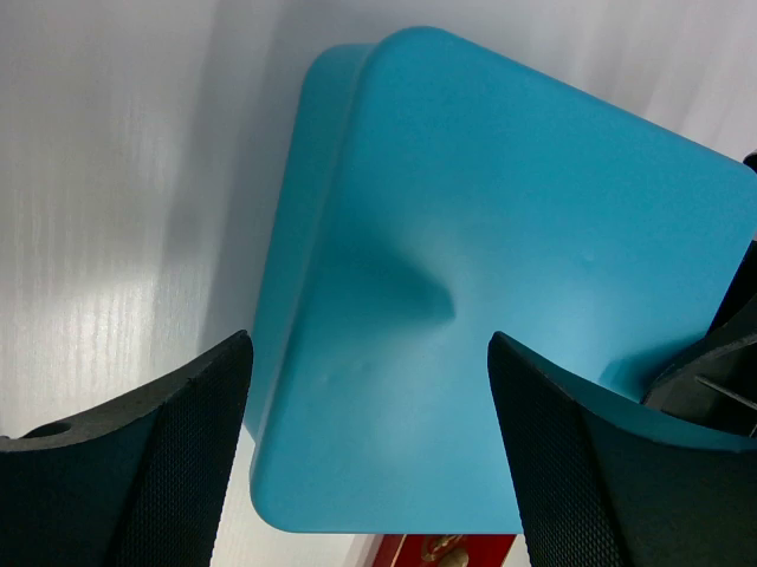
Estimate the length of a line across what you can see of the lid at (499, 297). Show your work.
Actual size ~ 17.8 cm
Edges: (451, 531), (546, 77)
Size in the image = sqrt((546 - 451)**2 + (531 - 77)**2) = 464 px
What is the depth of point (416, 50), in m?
0.131
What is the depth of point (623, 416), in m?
0.080
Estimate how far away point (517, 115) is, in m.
0.145
